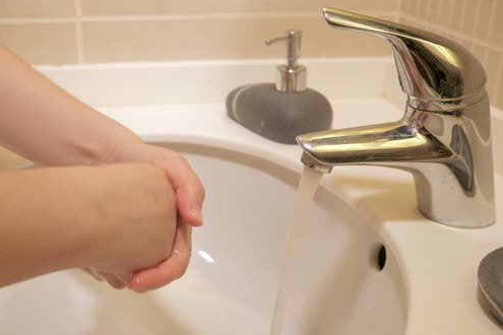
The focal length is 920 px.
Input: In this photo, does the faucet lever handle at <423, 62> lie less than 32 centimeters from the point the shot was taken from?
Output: nope
